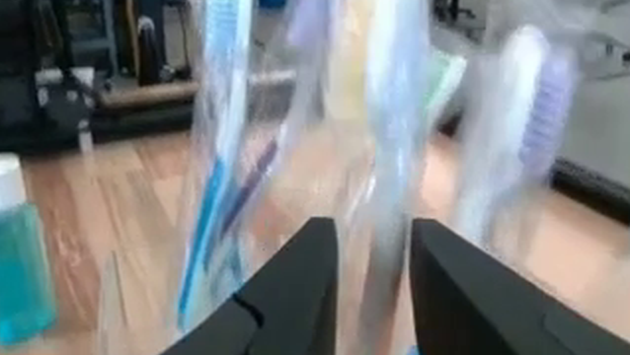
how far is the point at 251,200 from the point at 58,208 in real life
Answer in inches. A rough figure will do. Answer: approx 12 inches
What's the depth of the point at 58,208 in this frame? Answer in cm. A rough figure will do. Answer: I'd say 46 centimetres.
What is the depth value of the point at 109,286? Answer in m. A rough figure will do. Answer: Looks like 0.37 metres.
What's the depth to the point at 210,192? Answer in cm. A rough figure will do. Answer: Roughly 23 centimetres.
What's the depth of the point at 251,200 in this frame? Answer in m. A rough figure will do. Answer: Around 0.22 metres.
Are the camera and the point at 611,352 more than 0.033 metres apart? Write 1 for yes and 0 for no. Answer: 1
